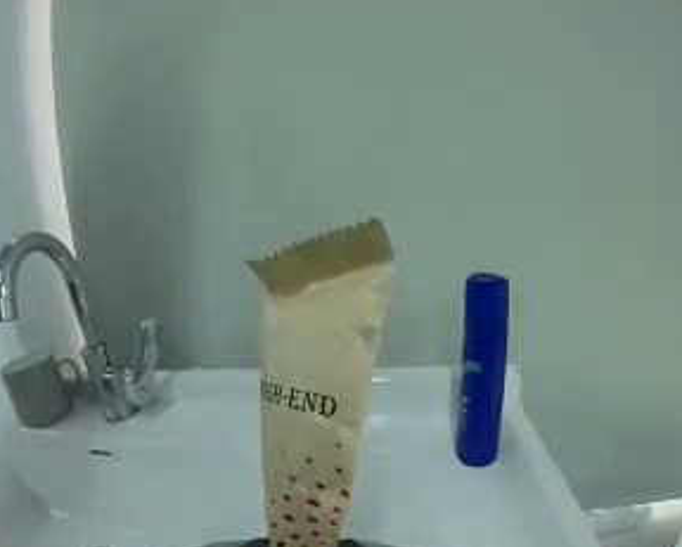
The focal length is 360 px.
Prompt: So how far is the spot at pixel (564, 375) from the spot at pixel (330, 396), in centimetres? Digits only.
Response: 56.5

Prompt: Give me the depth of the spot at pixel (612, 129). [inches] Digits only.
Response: 17.6

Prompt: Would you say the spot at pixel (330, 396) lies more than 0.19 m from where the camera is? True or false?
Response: false

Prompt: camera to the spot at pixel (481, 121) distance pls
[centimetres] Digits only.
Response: 47.3

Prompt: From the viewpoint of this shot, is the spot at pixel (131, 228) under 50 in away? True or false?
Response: true

